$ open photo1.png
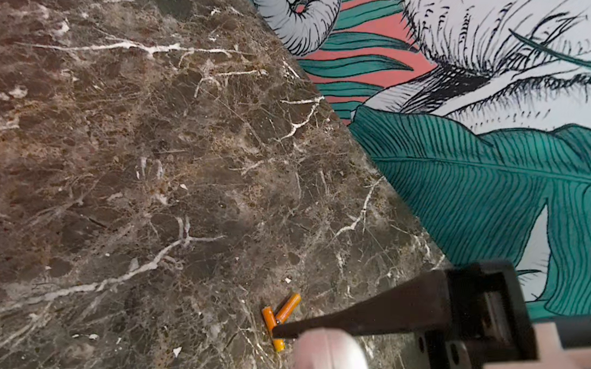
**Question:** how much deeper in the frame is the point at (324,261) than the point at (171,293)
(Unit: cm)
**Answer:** 13.6

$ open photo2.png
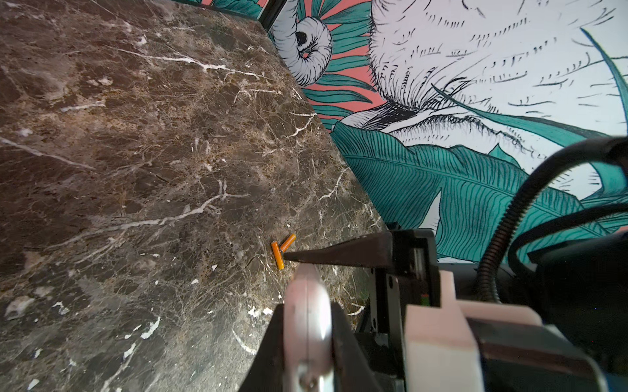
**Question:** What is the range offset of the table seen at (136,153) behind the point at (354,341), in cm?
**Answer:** 21.9

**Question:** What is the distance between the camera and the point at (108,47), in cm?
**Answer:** 31.9

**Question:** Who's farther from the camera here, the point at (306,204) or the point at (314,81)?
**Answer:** point at (314,81)

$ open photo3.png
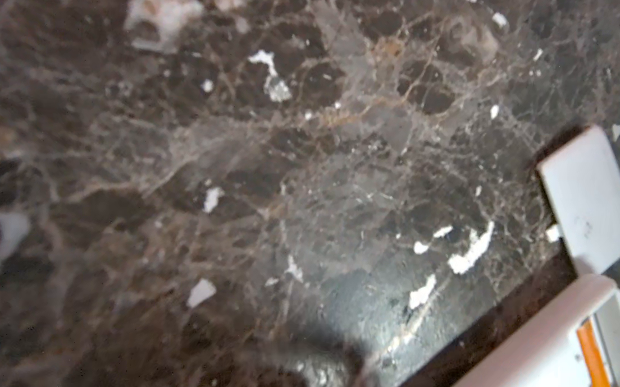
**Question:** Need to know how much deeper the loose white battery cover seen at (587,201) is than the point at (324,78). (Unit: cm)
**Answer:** 2.2

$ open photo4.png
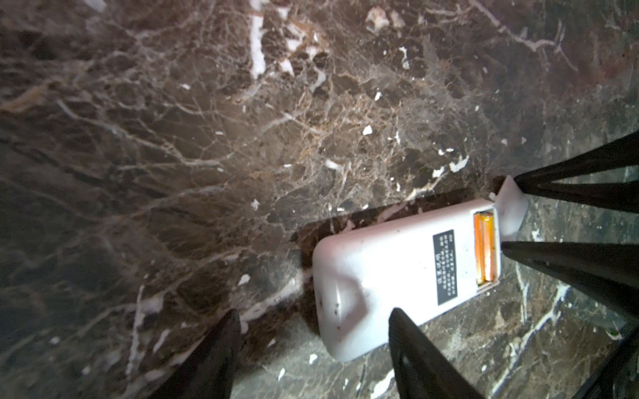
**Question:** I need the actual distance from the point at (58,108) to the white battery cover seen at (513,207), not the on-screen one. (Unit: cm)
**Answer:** 26.2

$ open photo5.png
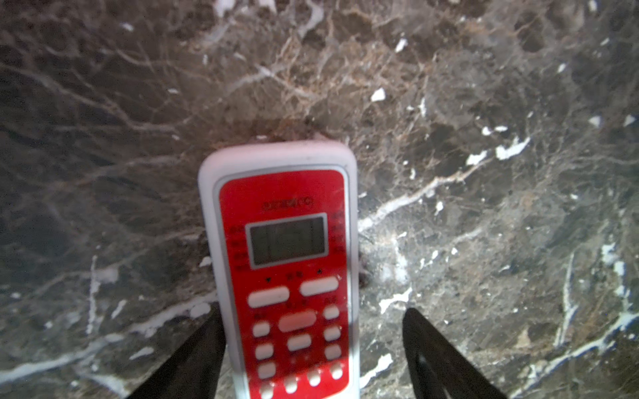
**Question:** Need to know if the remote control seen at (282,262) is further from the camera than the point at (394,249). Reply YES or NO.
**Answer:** NO

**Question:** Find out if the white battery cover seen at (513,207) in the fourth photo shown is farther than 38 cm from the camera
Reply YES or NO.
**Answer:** NO

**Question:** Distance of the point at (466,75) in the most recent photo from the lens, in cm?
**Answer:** 10.0

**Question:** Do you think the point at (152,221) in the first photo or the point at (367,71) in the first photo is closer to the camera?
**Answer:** point at (152,221) in the first photo

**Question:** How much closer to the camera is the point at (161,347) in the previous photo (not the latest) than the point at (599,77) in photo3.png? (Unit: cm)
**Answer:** 4.7

